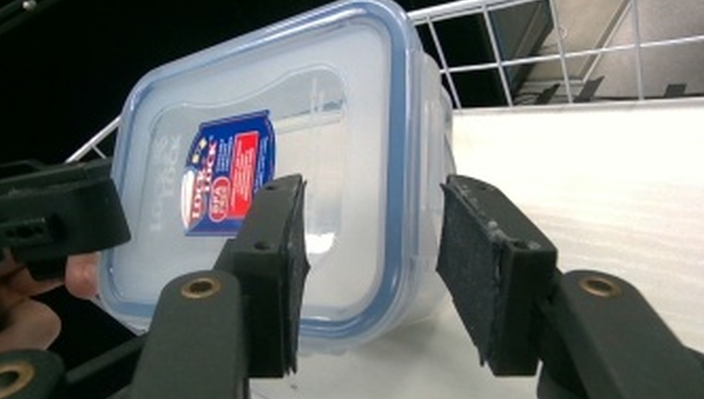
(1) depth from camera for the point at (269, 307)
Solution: 7.3 cm
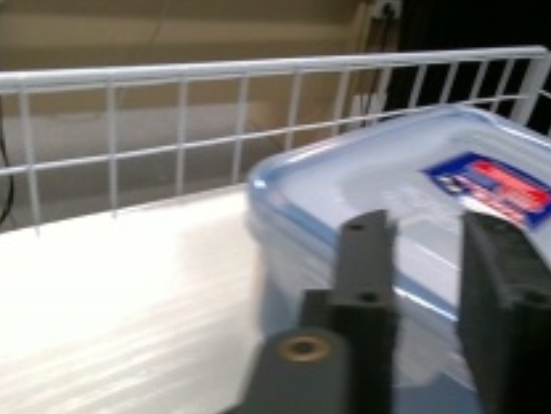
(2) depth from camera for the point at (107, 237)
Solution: 21.6 cm
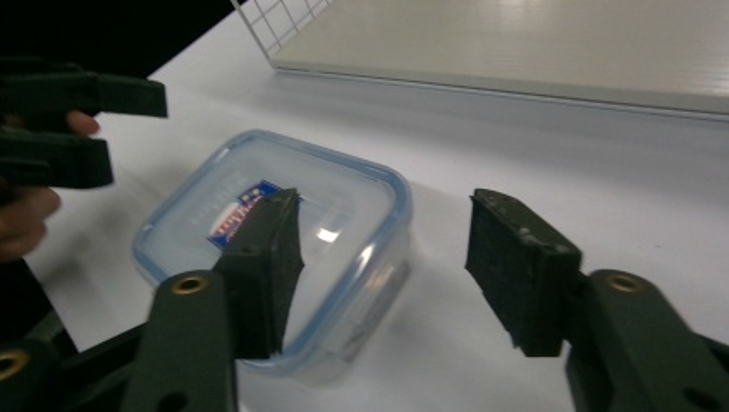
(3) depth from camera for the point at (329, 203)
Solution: 15.0 cm
